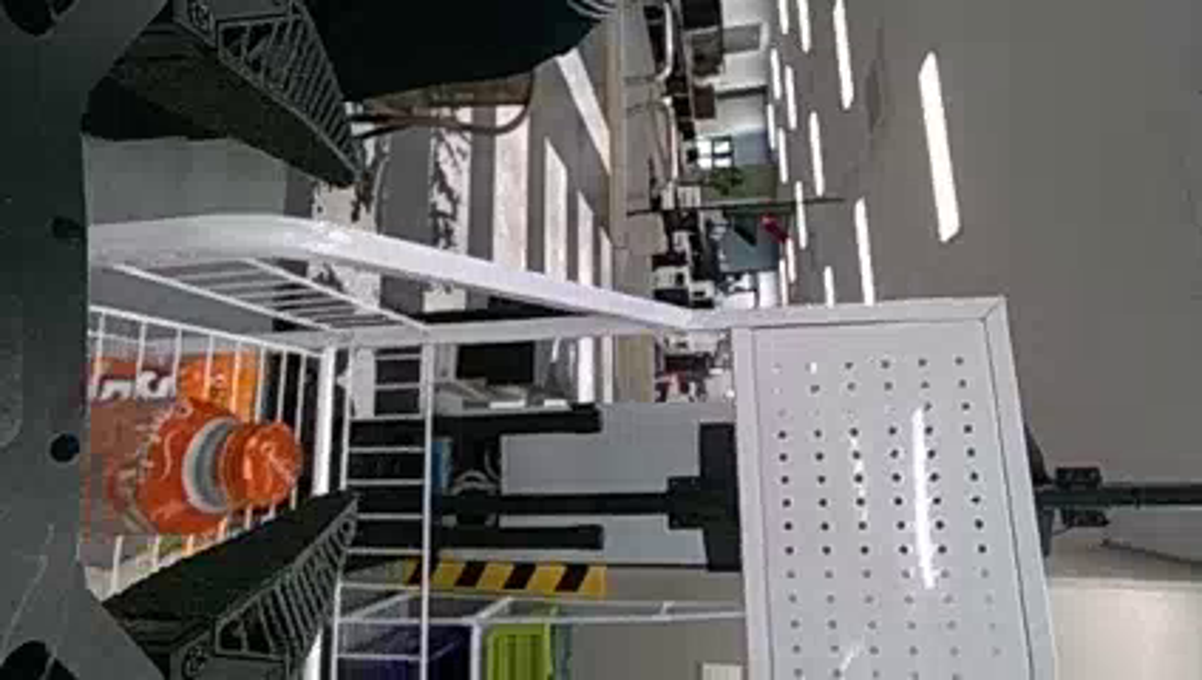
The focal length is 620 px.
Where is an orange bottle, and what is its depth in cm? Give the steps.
Location: (188, 466)
Edge pixels: (194, 400), (194, 534)
Apparent size = 534 - 400 = 134 px
Real size ≈ 6.0 cm
Distance from the camera = focal length · real size / apparent size = 620 · 6.0 / 134 = 27.8 cm
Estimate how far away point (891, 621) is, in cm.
40.9
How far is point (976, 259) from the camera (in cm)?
353.9
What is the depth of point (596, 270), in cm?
590.5
